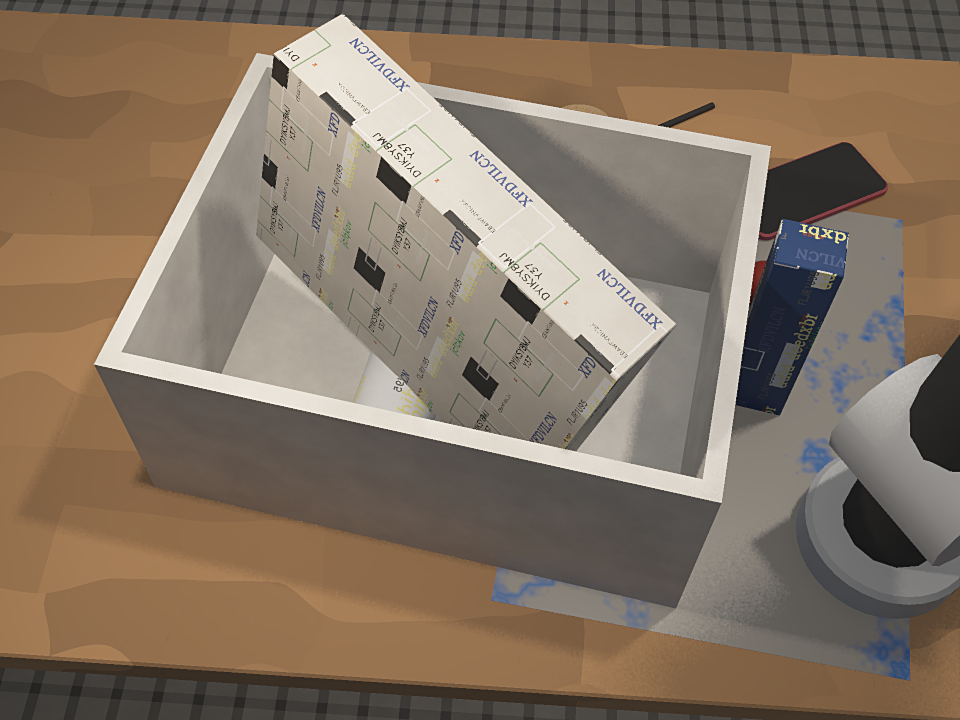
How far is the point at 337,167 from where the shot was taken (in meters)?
0.71

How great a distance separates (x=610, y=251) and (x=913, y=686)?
0.41 m

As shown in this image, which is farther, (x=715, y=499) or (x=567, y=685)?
(x=567, y=685)

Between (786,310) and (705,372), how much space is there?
7.5 cm

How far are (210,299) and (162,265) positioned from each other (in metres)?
0.10

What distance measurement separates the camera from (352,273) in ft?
2.58

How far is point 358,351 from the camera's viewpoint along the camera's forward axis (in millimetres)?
921

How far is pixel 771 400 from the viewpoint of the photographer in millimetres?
881

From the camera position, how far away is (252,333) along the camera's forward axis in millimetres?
930

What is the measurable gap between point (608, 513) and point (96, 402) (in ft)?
1.43

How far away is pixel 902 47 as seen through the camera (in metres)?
2.34

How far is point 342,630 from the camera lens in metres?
0.79

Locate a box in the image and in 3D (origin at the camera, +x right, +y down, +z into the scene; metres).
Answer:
[441, 250], at (-0.024, -0.067, 0.684)

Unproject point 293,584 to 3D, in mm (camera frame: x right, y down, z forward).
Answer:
(-135, 163, 812)

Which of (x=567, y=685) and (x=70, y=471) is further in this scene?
(x=70, y=471)

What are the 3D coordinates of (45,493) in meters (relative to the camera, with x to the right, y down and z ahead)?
(-0.330, 0.101, 0.850)

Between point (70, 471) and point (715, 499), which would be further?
point (70, 471)

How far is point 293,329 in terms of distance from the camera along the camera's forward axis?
0.93m
